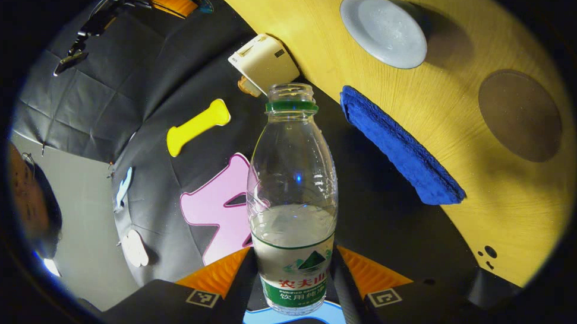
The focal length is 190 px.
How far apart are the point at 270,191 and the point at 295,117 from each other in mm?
47

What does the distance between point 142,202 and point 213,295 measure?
874mm

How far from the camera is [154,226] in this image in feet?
1.910

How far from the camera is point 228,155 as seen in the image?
52.4 centimetres

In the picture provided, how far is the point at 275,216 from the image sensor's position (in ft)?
0.320

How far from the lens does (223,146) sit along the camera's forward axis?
0.541 meters

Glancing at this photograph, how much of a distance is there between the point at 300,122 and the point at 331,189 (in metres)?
0.044

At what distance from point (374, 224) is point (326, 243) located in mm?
334

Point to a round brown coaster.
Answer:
(520, 115)

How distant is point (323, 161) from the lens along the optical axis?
3.92 inches

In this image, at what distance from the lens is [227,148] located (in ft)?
1.746

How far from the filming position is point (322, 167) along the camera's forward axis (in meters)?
0.098

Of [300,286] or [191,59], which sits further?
[191,59]

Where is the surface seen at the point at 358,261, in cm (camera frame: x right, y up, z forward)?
(4.6, -7.5, 10.2)

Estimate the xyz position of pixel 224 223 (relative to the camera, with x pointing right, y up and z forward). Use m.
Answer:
(-0.171, -0.189, 0.468)

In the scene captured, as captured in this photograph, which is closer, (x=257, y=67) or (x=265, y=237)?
(x=265, y=237)

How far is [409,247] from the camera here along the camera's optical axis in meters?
0.321

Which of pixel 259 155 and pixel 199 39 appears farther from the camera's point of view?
pixel 199 39
